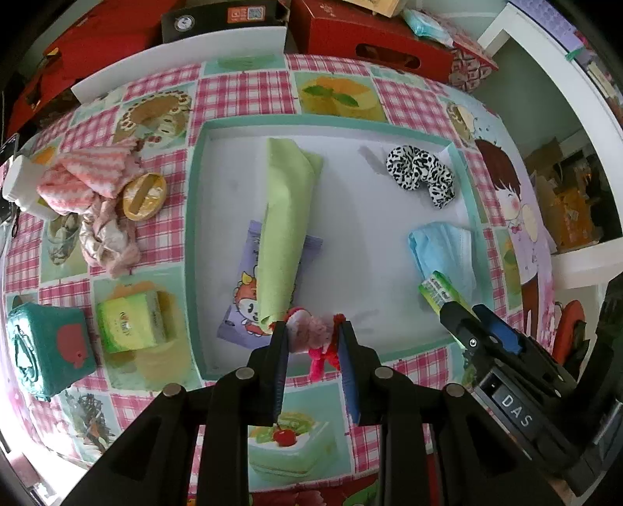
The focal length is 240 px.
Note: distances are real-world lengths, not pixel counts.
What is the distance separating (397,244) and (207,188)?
0.623ft

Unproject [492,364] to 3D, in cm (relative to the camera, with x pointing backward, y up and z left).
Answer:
(-8.7, -4.9, -9.1)

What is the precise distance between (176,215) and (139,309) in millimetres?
93

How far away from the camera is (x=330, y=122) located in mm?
212

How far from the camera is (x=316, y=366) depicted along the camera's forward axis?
12.9 centimetres

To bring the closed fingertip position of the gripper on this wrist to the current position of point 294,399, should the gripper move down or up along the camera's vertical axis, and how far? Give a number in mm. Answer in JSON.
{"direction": "down", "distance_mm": 81}

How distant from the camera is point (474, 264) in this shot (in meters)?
0.229

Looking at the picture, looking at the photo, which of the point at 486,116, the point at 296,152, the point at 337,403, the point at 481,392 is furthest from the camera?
the point at 486,116

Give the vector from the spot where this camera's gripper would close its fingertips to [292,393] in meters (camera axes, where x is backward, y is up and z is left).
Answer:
(-0.058, -0.076, 0.016)

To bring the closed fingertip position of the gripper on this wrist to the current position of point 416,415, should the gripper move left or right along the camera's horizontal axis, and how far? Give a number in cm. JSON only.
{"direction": "right", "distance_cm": 3.2}

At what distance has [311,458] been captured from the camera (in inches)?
6.98

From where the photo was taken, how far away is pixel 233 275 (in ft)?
0.637

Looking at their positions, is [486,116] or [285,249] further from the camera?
[486,116]

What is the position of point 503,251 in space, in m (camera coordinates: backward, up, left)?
(-0.254, 0.023, -0.270)

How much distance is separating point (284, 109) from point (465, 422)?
0.993 ft

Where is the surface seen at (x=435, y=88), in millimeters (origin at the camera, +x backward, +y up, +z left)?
(-294, 322, -224)

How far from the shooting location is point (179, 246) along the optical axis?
19.3 cm

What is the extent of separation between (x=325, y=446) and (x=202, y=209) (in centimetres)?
25.0

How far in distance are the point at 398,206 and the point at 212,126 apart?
20.4cm

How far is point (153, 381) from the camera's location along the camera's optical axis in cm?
17.0

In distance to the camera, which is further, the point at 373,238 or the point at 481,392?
the point at 373,238

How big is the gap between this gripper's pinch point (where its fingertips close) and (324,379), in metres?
0.093

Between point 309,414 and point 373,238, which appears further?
point 373,238

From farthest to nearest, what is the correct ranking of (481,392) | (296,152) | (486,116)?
1. (486,116)
2. (296,152)
3. (481,392)

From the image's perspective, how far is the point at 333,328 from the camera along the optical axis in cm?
12.2

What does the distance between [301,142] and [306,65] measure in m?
0.155

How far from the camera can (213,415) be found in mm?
56
